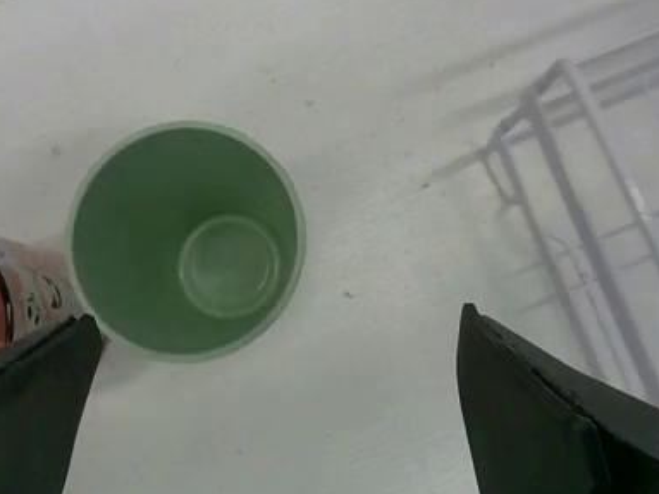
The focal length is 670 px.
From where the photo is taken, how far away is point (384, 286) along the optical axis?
36.4 cm

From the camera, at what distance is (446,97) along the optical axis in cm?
37.5

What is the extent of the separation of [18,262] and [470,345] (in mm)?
203

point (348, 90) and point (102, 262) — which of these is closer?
point (102, 262)

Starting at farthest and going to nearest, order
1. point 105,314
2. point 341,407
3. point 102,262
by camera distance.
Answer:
point 341,407
point 102,262
point 105,314

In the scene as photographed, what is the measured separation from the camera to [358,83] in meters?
0.376

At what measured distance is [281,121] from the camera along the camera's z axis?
37.3 cm

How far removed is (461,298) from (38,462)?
275 millimetres

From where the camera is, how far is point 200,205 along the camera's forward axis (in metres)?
0.337

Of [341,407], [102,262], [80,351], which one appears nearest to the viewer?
[80,351]

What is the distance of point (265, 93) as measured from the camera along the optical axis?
0.375m

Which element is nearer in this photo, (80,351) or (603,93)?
(80,351)

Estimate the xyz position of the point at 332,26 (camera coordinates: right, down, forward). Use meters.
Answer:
(0.002, -0.125, 0.379)

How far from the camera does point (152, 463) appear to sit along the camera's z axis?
13.91 inches

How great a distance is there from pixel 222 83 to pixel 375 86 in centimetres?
8.6

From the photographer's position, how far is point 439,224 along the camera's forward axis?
0.368m

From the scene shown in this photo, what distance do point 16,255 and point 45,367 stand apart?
171 mm

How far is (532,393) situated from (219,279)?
272mm

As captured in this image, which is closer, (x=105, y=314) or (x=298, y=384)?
(x=105, y=314)

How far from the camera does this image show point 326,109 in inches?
14.73

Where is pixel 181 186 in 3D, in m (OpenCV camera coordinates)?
(-0.067, -0.027, 0.303)

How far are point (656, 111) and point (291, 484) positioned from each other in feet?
0.932

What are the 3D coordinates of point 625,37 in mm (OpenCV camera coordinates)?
(166, -118, 379)
